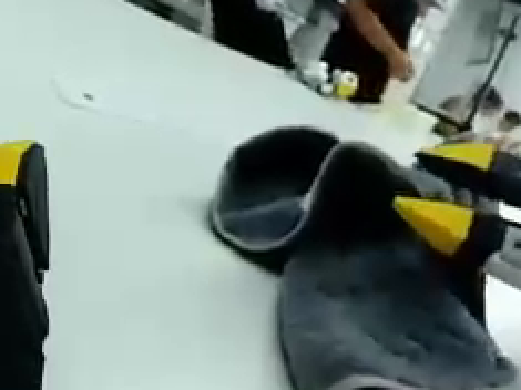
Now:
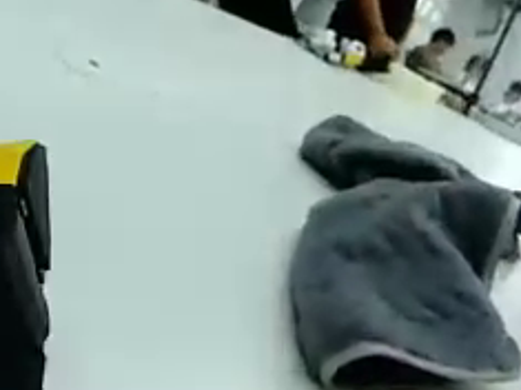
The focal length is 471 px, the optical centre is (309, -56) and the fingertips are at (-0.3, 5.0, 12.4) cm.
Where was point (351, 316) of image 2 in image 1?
[340, 352]
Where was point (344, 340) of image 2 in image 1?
[336, 374]
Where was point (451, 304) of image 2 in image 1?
[439, 336]
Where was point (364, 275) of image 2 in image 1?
[352, 312]
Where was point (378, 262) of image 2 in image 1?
[365, 298]
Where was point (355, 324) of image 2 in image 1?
[346, 359]
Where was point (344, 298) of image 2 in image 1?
[333, 334]
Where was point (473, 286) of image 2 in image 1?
[460, 318]
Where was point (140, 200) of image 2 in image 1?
[136, 232]
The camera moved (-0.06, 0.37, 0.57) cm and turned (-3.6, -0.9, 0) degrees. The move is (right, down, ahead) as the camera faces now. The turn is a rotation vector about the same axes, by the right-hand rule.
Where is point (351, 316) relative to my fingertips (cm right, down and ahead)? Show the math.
Same point in image 1: (340, 352)
Lens distortion: too large to triangulate
Depth by eye ≈ 16.3 cm
Right of the camera ≈ 1.9 cm
Down from the camera ≈ 16.9 cm
Offset = (right, down, depth) − fingertips = (1.9, 16.9, 16.3) − (-0.3, 5.0, 12.4) = (2.2, 11.9, 3.9) cm
Would the fingertips close on that exact spot? no
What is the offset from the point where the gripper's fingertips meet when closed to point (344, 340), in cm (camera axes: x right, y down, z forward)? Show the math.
Same point in image 1: (336, 374)
Lens distortion: too large to triangulate
Depth by eye ≈ 15.2 cm
Right of the camera ≈ 1.5 cm
Down from the camera ≈ 17.4 cm
Offset = (right, down, depth) − fingertips = (1.5, 17.4, 15.2) − (-0.3, 5.0, 12.4) = (1.8, 12.4, 2.8) cm
Would the fingertips close on that exact spot? no
